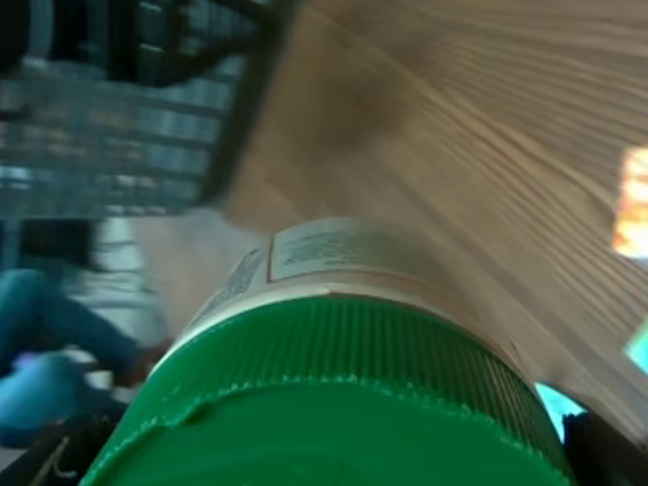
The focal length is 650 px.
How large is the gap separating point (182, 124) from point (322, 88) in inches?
5.83

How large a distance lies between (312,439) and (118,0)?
31.1 cm

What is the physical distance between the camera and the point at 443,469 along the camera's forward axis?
72 mm

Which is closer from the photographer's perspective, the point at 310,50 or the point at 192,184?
the point at 310,50

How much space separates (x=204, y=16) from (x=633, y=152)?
0.774 feet

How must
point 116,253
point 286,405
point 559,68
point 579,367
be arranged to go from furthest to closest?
1. point 116,253
2. point 559,68
3. point 579,367
4. point 286,405

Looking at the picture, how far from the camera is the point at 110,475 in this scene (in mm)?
74

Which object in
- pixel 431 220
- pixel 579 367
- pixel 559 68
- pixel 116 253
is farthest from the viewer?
pixel 116 253

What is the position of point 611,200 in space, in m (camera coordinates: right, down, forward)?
(0.151, -0.023, 0.331)

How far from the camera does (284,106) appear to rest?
62.9 cm

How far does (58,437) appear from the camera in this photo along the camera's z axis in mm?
85

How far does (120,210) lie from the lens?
0.659 meters

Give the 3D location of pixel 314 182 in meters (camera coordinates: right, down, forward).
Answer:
(-0.008, -0.054, 0.571)

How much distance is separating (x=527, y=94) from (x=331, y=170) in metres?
0.205

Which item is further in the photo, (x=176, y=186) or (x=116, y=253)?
(x=116, y=253)

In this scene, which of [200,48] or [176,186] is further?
[176,186]

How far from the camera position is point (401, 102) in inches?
18.91

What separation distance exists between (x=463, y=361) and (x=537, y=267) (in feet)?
0.989

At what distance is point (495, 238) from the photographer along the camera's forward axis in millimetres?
393

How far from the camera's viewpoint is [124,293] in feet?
11.056

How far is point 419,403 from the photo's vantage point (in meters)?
0.071

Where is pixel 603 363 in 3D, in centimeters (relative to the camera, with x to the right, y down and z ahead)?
(14.3, 6.1, 32.7)
